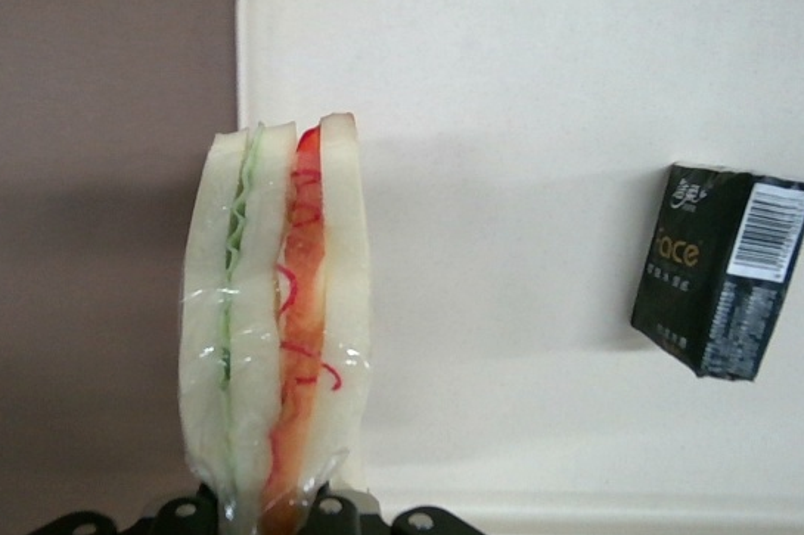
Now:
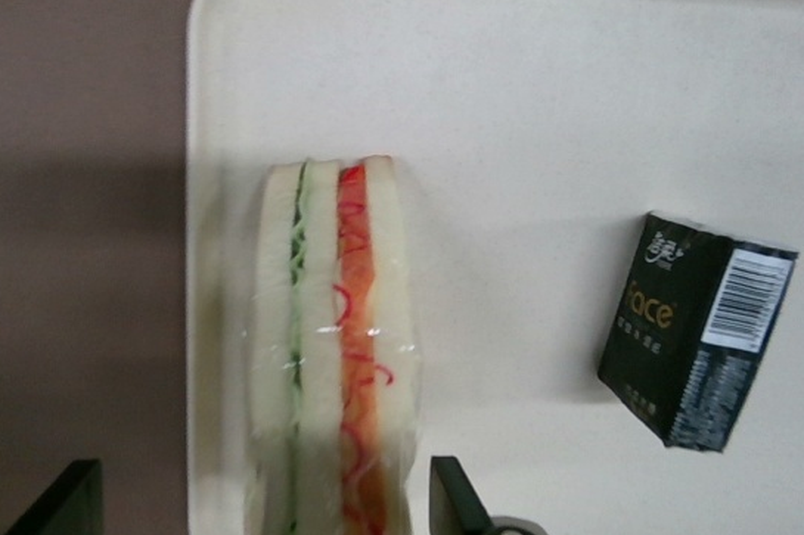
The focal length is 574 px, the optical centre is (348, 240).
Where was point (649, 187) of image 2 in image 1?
[673, 140]
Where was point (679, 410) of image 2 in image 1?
[708, 340]
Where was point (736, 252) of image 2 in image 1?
[757, 186]
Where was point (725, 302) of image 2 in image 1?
[748, 235]
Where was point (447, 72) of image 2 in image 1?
[475, 39]
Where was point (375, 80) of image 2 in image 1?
[408, 50]
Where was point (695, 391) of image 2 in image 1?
[723, 321]
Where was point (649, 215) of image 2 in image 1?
[674, 166]
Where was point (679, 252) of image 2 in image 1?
[702, 194]
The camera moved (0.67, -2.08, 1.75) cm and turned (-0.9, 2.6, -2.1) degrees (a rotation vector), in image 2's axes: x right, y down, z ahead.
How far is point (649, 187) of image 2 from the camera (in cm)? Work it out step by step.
In image 1: (673, 140)
Lens distortion: small
With the camera's turn undone = (673, 140) rotated by (0.9, -2.6, 2.1) degrees = (644, 144)
Disparity in y = 144 - 187 = -43 px
Pixels from centre = 144 - 240 = -96 px
Depth = (focal length · move down - pixels from centre · move ahead) / disparity = (574 · (-2.08) - (-96) · 1.75) / (-43) = (-1193.92 - (-168)) / (-43) = -1025.92 / (-43) = 23.9 cm
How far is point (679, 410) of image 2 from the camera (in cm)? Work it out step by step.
In image 1: (708, 340)
Lens distortion: small
With the camera's turn undone = (708, 340) rotated by (0.9, -2.6, 2.1) degrees = (668, 340)
Disparity in y = 340 - 410 = -70 px
Pixels from centre = 340 - 240 = 100 px
Depth = (focal length · move down - pixels from centre · move ahead) / disparity = (574 · (-2.08) - 100 · 1.75) / (-70) = (-1193.92 - 175) / (-70) = -1368.92 / (-70) = 19.6 cm
